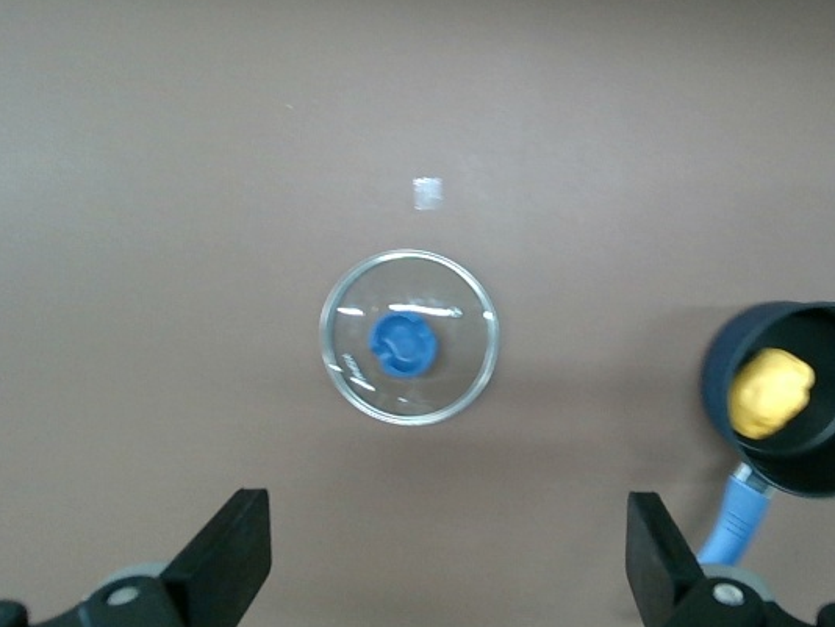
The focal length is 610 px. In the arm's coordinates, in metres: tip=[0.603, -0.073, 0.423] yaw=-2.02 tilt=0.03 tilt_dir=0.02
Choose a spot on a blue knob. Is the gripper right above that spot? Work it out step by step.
Blue knob: pixel (402, 338)
Where the gripper would land: (485, 310)
Error right in the picture ≈ -0.074 m
Error up in the picture ≈ -0.018 m
Picture right, in the arm's axes = (cos(yaw), sin(yaw)) = (cos(-2.02), sin(-2.02)) = (-0.434, -0.901)
Picture up, in the arm's axes = (-sin(yaw), cos(yaw)) = (0.901, -0.434)
Move = error right * picture right + error up * picture up = -0.074 * (-0.434, -0.901) + (-0.018) * (0.901, -0.434) = (0.016, 0.074) m
Target = tip + move = (0.603, -0.073) + (0.016, 0.074) = (0.619, 0.001) m
Length of the move = sqrt(0.016^2 + 0.074^2) = 0.076 m
Lined up (within 0.02 m)? 0.076 >= 0.02, so no
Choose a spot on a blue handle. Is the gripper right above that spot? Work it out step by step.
Blue handle: pixel (743, 505)
Where the gripper would land: (485, 310)
Error right in the picture ≈ 0.220 m
Error up in the picture ≈ -0.162 m
Picture right, in the arm's axes = (cos(yaw), sin(yaw)) = (cos(-2.02), sin(-2.02)) = (-0.434, -0.901)
Picture up, in the arm's axes = (-sin(yaw), cos(yaw)) = (0.901, -0.434)
Move = error right * picture right + error up * picture up = 0.220 * (-0.434, -0.901) + (-0.162) * (0.901, -0.434) = (-0.241, -0.128) m
Target = tip + move = (0.603, -0.073) + (-0.241, -0.128) = (0.362, -0.201) m
Length of the move = sqrt((-0.241)^2 + (-0.128)^2) = 0.273 m
Lined up (within 0.02 m)? 0.273 >= 0.02, so no
